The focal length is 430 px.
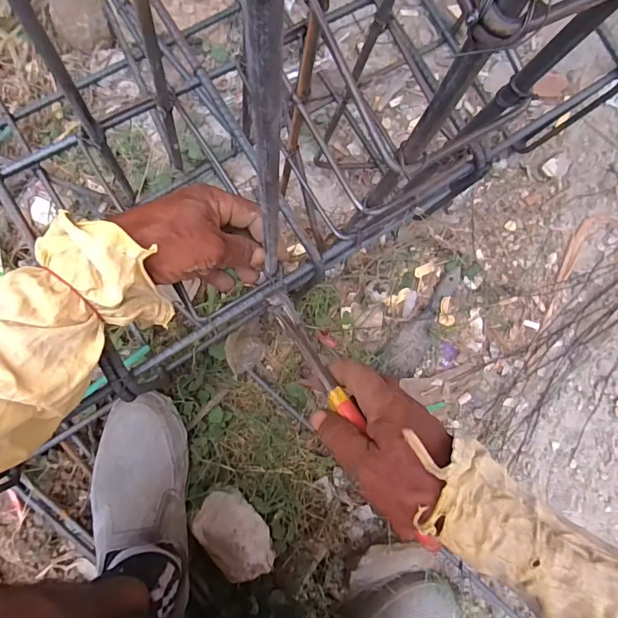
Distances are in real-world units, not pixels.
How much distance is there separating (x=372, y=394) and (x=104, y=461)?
13.36 inches

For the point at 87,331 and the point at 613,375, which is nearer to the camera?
the point at 87,331

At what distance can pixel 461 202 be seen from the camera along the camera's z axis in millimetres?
611

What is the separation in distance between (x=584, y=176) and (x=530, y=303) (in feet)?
0.69

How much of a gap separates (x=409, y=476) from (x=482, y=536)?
0.05 m

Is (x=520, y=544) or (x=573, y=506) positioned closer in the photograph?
(x=520, y=544)

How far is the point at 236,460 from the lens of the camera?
54.2cm

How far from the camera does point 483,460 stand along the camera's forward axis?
0.880ft

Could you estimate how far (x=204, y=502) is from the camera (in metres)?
0.51

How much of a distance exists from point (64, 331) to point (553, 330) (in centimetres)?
59.5

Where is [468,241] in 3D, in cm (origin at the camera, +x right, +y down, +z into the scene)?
(22.7, -9.6, 60.8)

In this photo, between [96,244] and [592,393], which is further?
[592,393]

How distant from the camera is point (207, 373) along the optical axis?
545 millimetres

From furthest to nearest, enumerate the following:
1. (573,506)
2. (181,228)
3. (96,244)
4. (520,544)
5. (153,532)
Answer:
(573,506) → (153,532) → (181,228) → (96,244) → (520,544)

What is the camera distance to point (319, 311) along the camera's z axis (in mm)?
567

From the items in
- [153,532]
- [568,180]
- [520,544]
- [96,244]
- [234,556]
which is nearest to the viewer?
[520,544]

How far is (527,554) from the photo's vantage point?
230 mm

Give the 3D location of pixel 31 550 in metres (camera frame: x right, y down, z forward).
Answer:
(-0.328, 0.286, 0.505)

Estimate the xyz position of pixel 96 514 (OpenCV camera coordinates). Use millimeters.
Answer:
(-228, 222, 461)

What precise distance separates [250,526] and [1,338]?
35.2cm

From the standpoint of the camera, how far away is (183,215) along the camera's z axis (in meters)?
0.30

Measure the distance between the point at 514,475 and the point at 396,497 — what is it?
0.41m

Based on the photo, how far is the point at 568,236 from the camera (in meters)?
0.61
